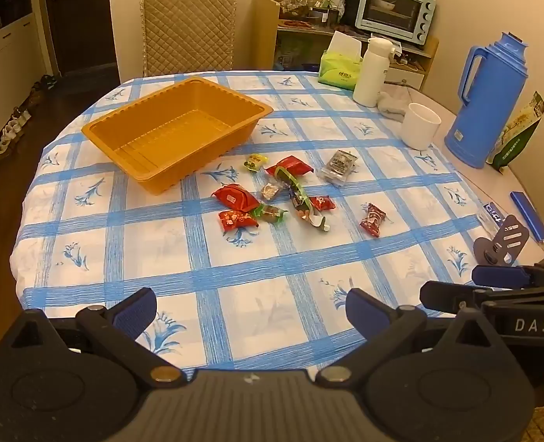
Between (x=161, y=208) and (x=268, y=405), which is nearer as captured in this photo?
(x=268, y=405)

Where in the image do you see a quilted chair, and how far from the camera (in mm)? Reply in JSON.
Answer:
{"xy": [188, 32], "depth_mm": 1067}

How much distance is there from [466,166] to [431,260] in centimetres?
36.4

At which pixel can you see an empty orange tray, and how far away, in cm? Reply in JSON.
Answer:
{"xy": [130, 127], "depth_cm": 47.3}

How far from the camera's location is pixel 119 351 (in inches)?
2.51

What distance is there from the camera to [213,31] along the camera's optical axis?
110.1 centimetres

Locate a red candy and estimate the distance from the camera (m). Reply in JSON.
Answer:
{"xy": [374, 219], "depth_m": 0.412}

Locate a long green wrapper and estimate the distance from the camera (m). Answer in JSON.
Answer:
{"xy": [293, 182], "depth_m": 0.414}

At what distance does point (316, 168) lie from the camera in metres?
0.494

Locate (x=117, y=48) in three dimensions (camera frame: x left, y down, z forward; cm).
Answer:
(78.9, -91.0, 117.1)

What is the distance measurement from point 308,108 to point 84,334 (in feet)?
2.122

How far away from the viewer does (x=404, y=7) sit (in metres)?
1.069

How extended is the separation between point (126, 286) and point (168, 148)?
0.877 feet

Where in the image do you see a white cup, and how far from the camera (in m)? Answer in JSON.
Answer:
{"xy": [420, 125], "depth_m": 0.539}

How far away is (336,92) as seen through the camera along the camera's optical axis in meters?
0.718

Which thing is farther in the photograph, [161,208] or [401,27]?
[401,27]

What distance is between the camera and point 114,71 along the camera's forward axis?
2326 mm

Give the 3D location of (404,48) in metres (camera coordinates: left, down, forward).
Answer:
(-0.678, -0.854, 1.165)

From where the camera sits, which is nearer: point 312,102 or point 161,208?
point 161,208

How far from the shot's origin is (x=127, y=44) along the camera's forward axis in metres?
1.171

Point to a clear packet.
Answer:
(341,164)

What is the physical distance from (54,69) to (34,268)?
3190 millimetres

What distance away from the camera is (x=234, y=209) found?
40.2 centimetres
